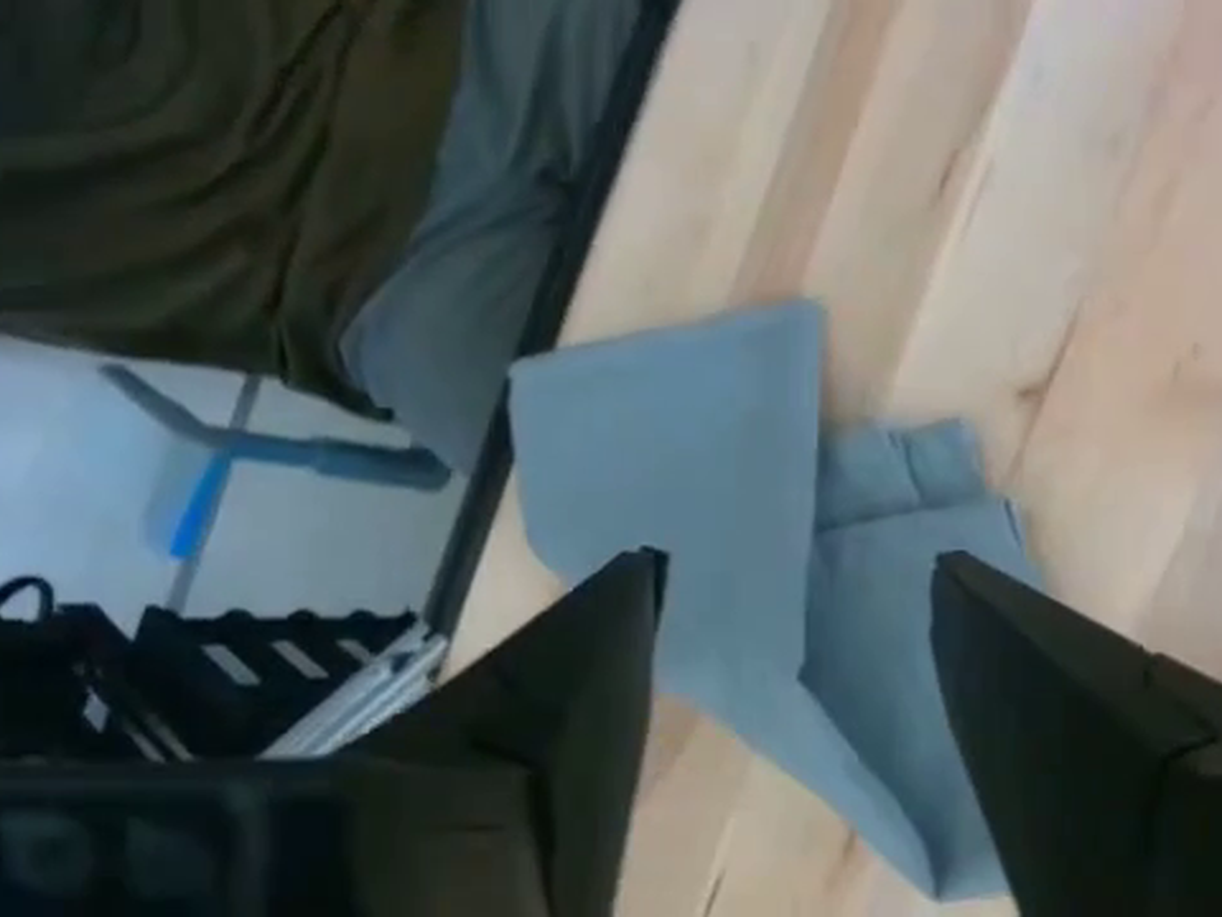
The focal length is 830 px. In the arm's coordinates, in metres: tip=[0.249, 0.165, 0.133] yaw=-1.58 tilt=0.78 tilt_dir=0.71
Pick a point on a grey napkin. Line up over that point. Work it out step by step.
Grey napkin: pixel (675, 462)
Going straight down, the gripper lands at: (1064, 614)
Error right in the image ~ -0.118 m
Error up in the image ~ 0.051 m
Image right, in the arm's axes = (cos(yaw), sin(yaw)) = (cos(-1.58), sin(-1.58)) = (-0.009, -1.000)
Image up, in the arm's axes = (-sin(yaw), cos(yaw)) = (1.000, -0.009)
Move = error right * image right + error up * image up = -0.118 * (-0.009, -1.000) + 0.051 * (1.000, -0.009) = (0.052, 0.118) m
Goal = tip + move = (0.249, 0.165) + (0.052, 0.118) = (0.301, 0.283) m
Distance to move = sqrt(0.052**2 + 0.118**2) = 0.129 m
Lined up already (within 0.02 m)? 0.129 >= 0.02, so no
